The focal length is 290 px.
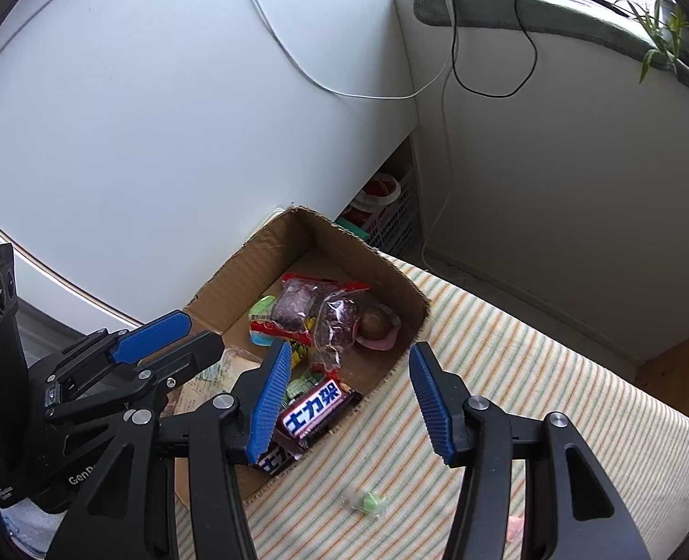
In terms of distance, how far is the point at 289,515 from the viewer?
18.0 cm

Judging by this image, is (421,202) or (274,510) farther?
(421,202)

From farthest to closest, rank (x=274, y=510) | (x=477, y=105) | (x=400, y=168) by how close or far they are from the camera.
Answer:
(x=400, y=168) → (x=477, y=105) → (x=274, y=510)

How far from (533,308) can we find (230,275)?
35.71 inches

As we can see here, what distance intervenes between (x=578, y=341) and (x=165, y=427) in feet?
3.412

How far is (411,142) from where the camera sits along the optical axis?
59.8cm

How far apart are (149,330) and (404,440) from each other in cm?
19.5

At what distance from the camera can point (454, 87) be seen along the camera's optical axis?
0.404 m

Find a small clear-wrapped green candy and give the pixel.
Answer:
[369,500]

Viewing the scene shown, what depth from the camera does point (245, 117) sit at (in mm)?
269

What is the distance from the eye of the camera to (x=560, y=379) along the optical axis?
17.2 cm

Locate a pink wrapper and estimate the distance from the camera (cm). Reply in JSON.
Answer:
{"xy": [376, 327], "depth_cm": 22.0}

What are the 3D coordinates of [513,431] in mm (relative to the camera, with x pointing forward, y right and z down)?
(64, 49, 44)

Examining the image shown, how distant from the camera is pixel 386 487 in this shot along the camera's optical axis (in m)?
0.177

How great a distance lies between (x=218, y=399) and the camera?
74 mm

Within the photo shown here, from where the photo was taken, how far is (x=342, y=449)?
0.201 metres

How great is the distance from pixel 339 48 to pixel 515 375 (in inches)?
17.35

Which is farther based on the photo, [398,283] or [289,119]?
[289,119]

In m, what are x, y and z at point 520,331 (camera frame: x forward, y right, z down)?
(0.203, 0.146, 0.043)
